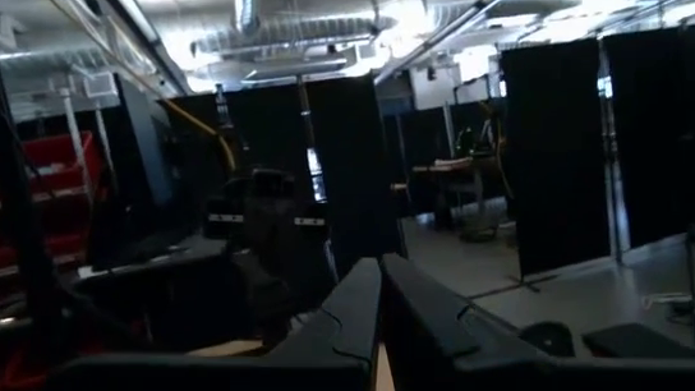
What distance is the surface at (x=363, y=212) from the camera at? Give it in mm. Roughly 1612 mm from the viewpoint.
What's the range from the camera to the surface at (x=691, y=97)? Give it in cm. Roughly 285.1 cm.
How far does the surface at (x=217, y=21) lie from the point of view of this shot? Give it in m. I'd say 3.397 m.
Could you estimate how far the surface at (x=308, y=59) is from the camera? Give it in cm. That's 404.5 cm.
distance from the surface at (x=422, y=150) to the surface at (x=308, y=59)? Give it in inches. 55.5 in or so.
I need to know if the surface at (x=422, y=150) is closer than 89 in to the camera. No.
